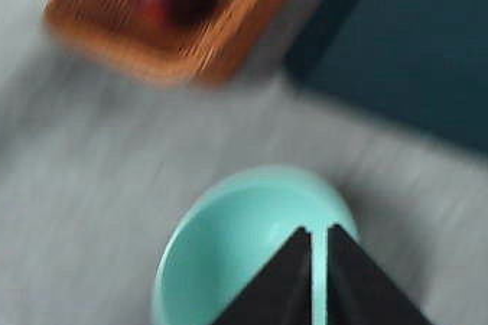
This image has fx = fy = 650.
**Would the hand remain short of the bowl at (x=249, y=214) following a 100 millimeters forward move along its axis?**
yes

**L/R offset to the bowl at (x=249, y=214) from the tips (millimetres)?**
left 42 millimeters

